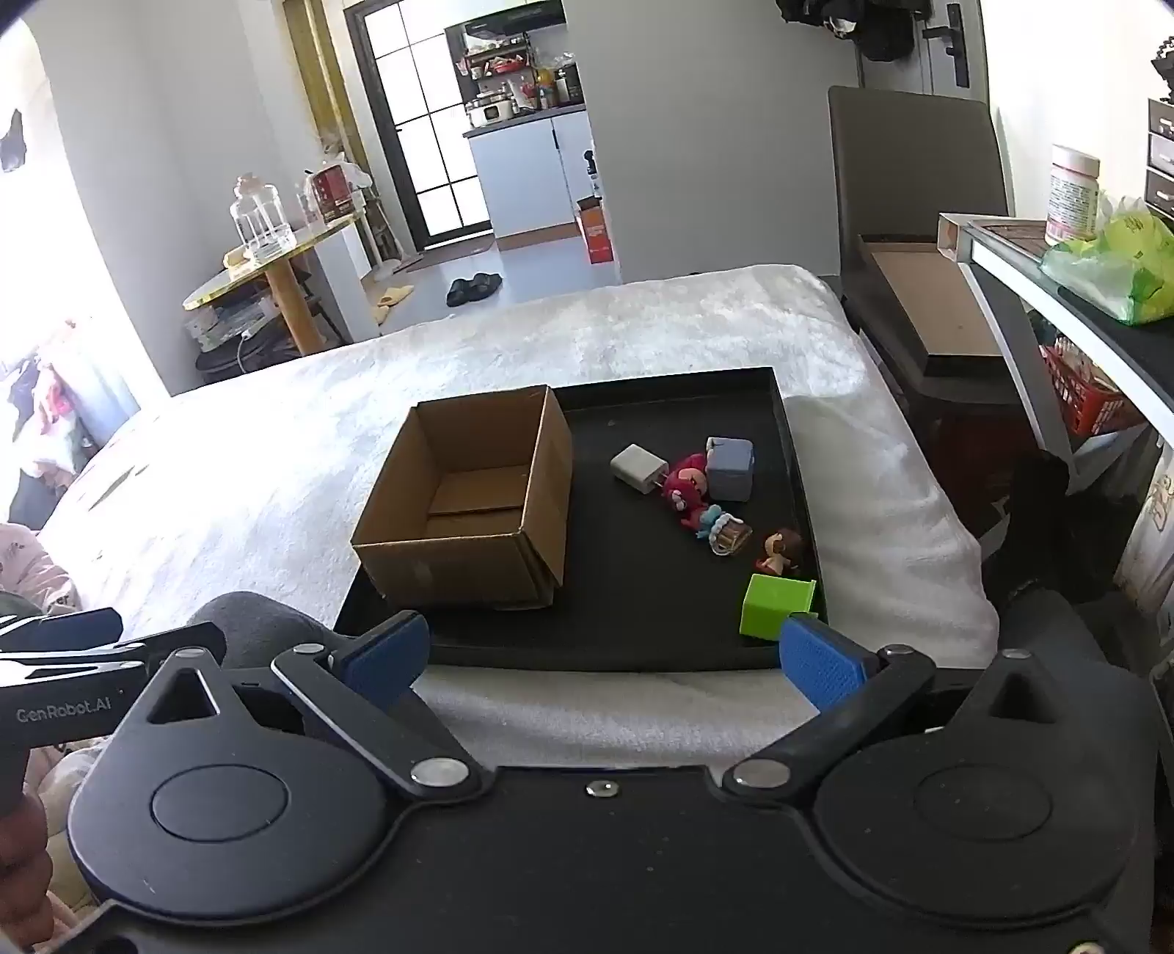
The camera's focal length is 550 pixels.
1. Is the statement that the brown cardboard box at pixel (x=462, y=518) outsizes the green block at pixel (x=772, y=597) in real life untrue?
No
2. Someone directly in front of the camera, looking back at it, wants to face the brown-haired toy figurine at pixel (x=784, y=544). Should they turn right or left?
Left
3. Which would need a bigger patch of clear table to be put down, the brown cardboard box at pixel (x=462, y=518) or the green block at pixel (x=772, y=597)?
The brown cardboard box
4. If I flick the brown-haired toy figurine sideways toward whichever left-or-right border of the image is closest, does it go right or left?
Right
